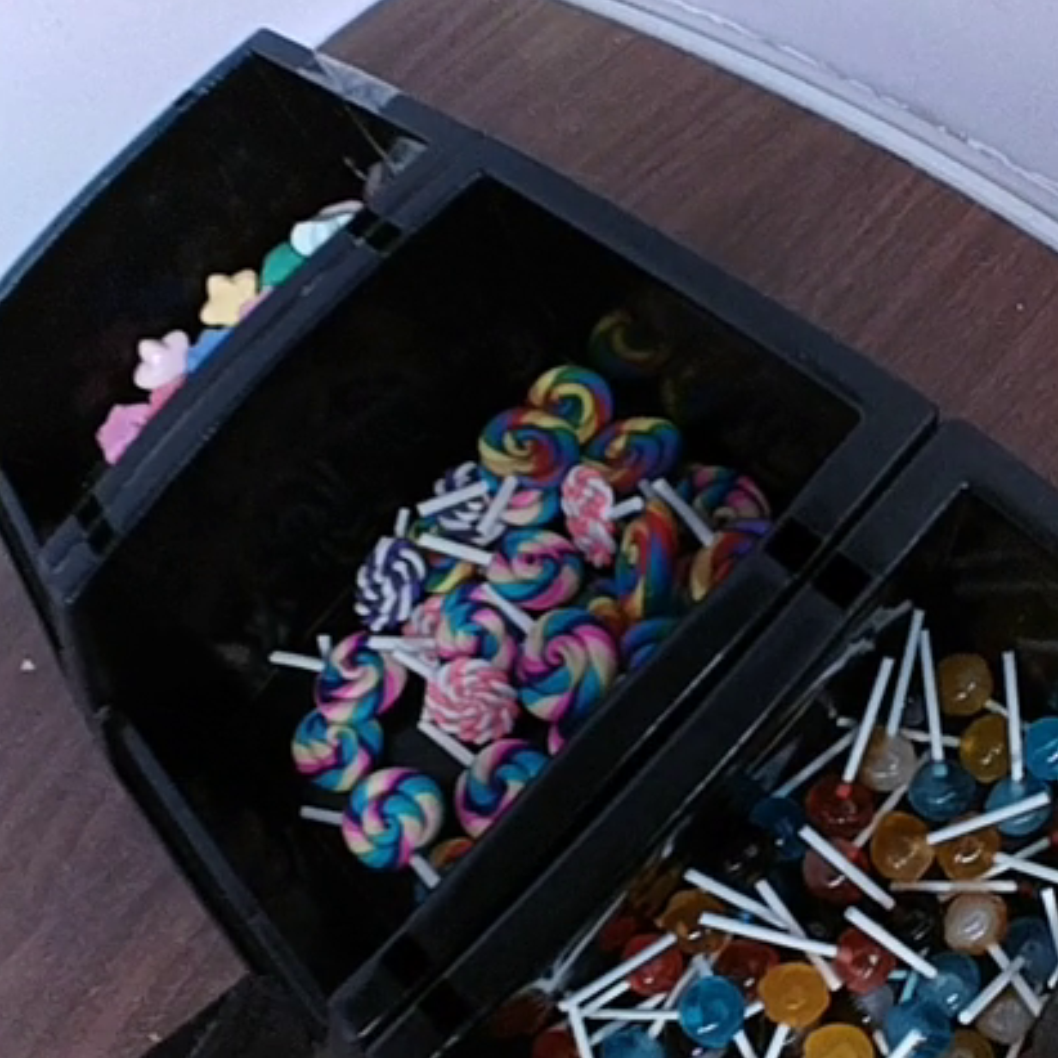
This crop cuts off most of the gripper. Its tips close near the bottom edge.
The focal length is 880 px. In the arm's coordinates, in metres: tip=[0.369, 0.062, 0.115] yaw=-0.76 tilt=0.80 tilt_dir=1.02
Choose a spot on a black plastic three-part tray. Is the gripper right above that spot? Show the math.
Black plastic three-part tray: pixel (173, 562)
Going straight down, the gripper lands at: (753, 968)
Offset right in the picture ≈ -0.120 m
Offset up in the picture ≈ 0.084 m
Picture right, in the arm's axes = (cos(yaw), sin(yaw)) = (cos(-0.76), sin(-0.76)) = (0.725, -0.689)
Picture up, in the arm's axes = (-sin(yaw), cos(yaw)) = (0.689, 0.725)
Move = offset right · picture right + offset up · picture up = -0.120 · (0.725, -0.689) + 0.084 · (0.689, 0.725) = (-0.029, 0.144) m
Target = tip + move = (0.369, 0.062) + (-0.029, 0.144) = (0.340, 0.206) m
Distance to move = √((-0.029)² + 0.144²) = 0.147 m
Lined up (within 0.02 m)? 0.147 ≥ 0.02, so no
